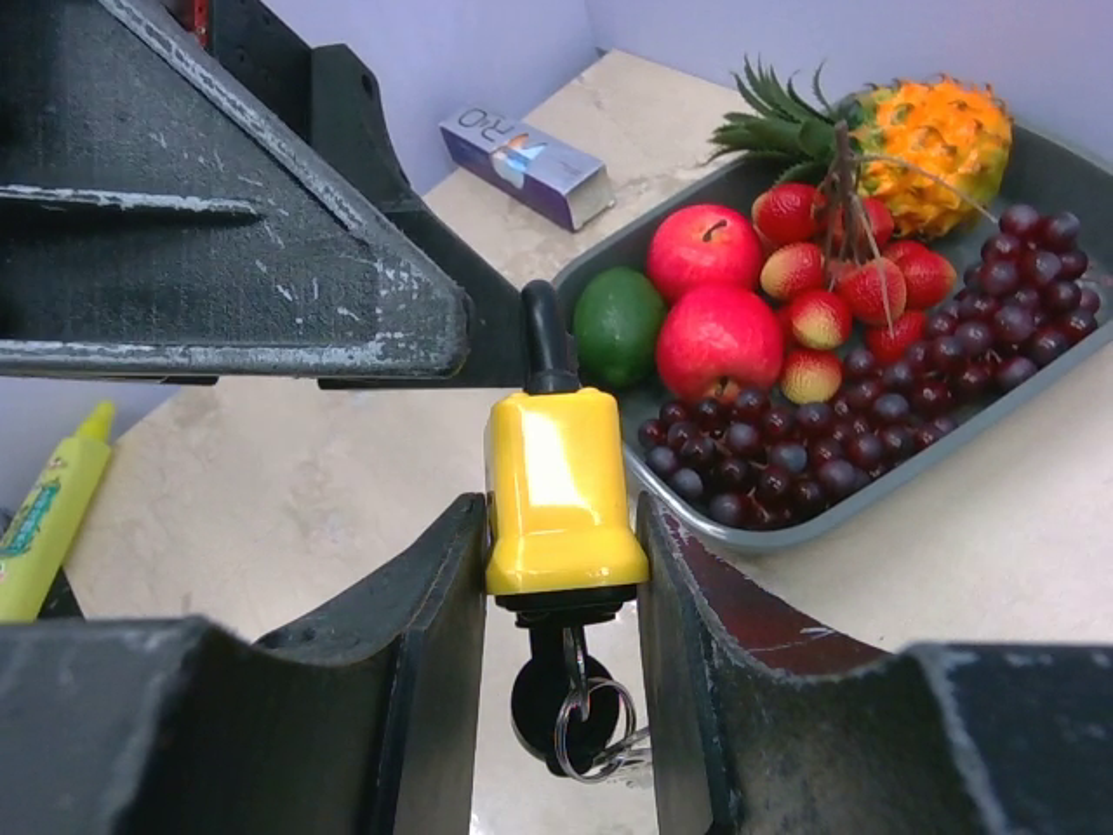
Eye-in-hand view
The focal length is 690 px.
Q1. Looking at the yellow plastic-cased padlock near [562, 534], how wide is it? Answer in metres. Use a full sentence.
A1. From the image, the width of the yellow plastic-cased padlock near [562, 534] is estimated at 0.023 metres.

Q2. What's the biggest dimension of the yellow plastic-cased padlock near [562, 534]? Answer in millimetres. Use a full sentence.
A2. The longest measurement of the yellow plastic-cased padlock near [562, 534] is around 33 millimetres.

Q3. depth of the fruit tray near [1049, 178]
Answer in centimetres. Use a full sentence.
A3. Relative to the camera, the fruit tray near [1049, 178] sits at a depth of 44.1 centimetres.

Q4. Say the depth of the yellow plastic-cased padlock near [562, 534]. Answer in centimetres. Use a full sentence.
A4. From where the picture was taken, the yellow plastic-cased padlock near [562, 534] is about 11.3 centimetres away.

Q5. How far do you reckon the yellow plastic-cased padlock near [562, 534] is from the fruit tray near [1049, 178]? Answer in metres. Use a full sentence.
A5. In the real scene, the yellow plastic-cased padlock near [562, 534] and the fruit tray near [1049, 178] are separated by 0.488 metres, point to point.

